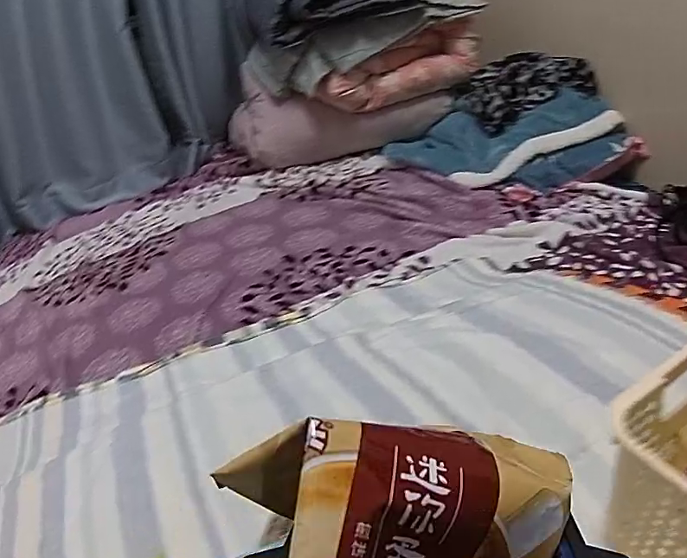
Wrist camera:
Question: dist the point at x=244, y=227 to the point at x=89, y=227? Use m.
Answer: 0.478

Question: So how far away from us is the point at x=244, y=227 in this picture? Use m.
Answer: 1.077

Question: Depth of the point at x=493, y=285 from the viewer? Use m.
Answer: 0.743

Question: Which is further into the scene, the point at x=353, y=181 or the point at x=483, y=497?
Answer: point at x=353, y=181

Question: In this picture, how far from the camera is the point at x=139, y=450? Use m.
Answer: 0.443

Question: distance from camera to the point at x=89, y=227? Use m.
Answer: 1.248

